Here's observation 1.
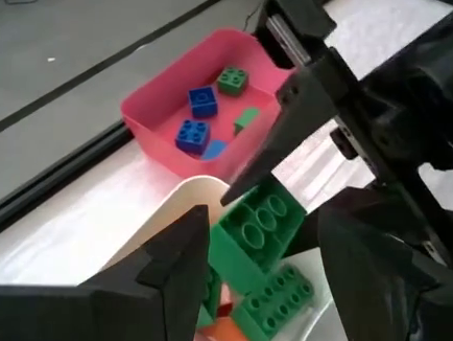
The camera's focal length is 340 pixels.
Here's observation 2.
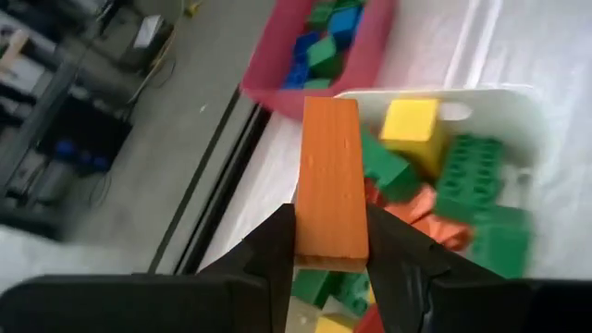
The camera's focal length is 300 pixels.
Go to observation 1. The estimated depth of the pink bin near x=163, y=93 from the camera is 15.2 inches.
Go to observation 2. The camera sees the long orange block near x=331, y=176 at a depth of 4.2 inches.
